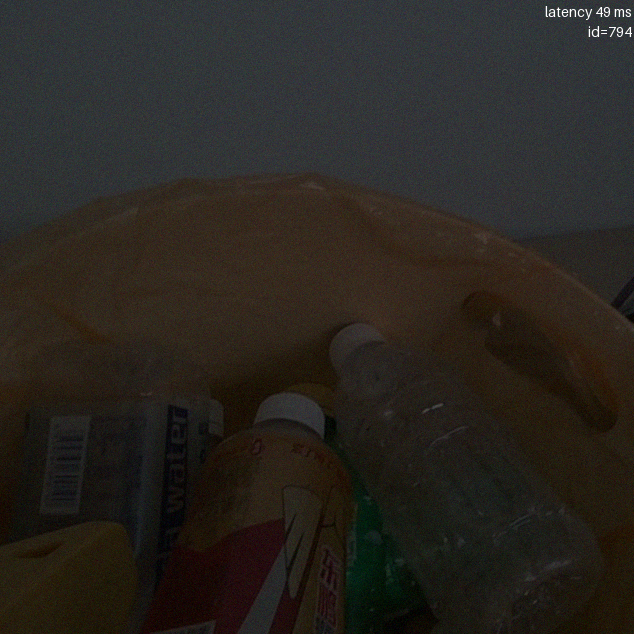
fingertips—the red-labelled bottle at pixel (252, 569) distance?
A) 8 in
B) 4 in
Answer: B
